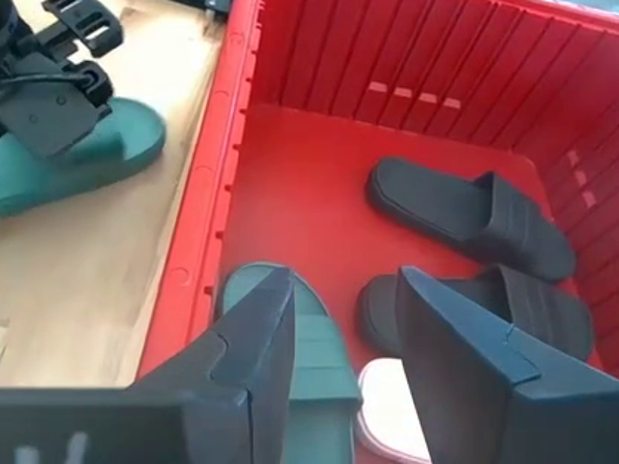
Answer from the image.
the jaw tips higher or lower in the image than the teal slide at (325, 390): higher
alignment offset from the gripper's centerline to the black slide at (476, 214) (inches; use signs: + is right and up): 6.7, -5.5
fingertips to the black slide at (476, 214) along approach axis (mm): 385
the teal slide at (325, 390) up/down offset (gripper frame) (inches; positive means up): -7.3
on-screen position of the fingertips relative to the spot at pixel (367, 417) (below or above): above
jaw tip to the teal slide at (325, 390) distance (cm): 25.4
